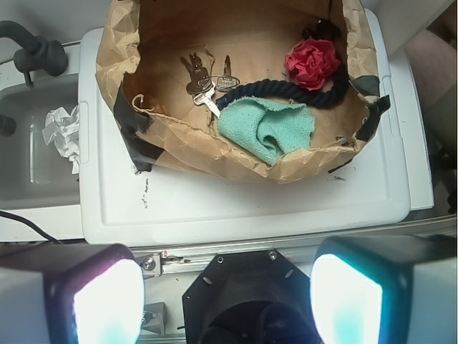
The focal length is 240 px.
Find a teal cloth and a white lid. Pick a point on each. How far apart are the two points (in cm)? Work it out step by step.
Teal cloth: at (268, 128), depth ≈ 27.8 cm
White lid: at (236, 204), depth ≈ 28.4 cm
Offset across the image ≈ 9.8 cm
Depth offset = 28.4 - 27.8 = 0.6 cm
Distance = sqrt(offset across the image^2 + depth offset^2) = sqrt(9.8^2 + 0.6^2) = 9.8 cm
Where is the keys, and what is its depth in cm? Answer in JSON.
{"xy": [202, 82], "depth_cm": 29.6}
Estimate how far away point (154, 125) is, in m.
0.17
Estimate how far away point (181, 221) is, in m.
0.28
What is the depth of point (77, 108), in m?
0.31
